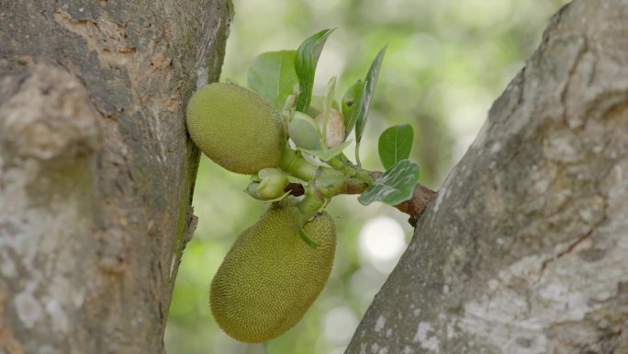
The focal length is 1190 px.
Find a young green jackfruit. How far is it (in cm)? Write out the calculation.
Position in the image: (272, 275)
Edge pixels: (228, 332), (319, 214)
Apparent size = √((319 - 228)² + (332 - 214)²) = 149 px
True size ≈ 14.5 cm
Depth = focal length × true size / apparent size = 1190 × 14.5 / 149 = 115.8 cm
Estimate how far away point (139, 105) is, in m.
1.055
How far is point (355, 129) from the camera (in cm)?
121.0
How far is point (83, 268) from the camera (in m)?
0.927
